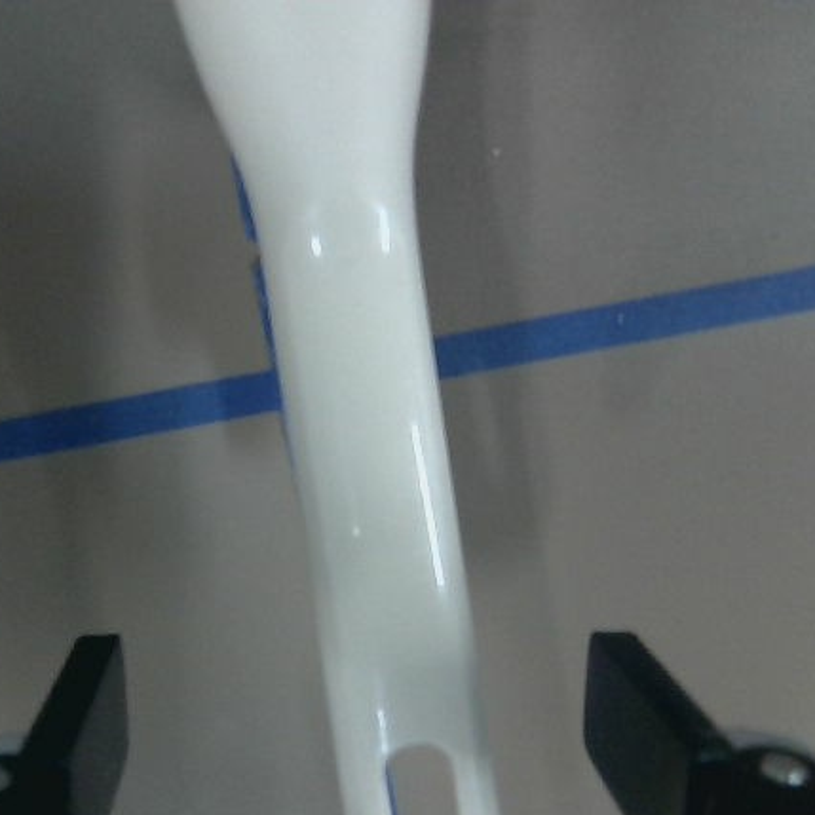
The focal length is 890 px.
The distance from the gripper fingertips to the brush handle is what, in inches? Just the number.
3.8
